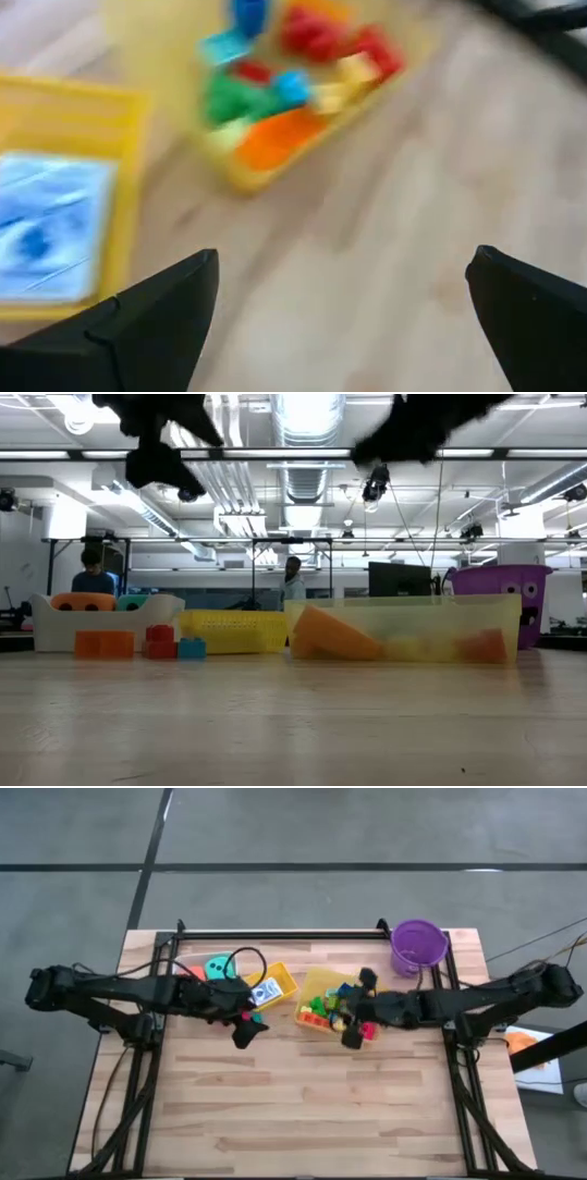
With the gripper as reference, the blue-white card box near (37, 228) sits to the left.
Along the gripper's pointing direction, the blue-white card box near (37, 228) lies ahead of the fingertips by 11 cm.
